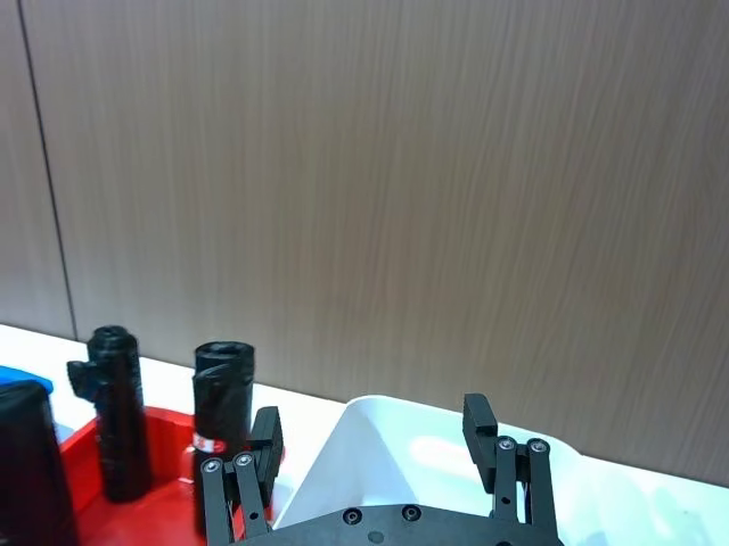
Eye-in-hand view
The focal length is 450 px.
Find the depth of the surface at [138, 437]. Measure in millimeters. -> 390 millimeters.
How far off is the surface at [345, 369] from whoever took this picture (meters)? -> 0.553 meters.
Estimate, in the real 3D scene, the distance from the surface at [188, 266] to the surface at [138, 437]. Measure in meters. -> 0.228 meters.
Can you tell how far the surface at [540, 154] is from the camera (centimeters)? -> 41.6 centimeters.
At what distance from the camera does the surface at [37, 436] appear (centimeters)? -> 28.2 centimeters.
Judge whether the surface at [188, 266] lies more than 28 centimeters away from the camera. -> Yes.
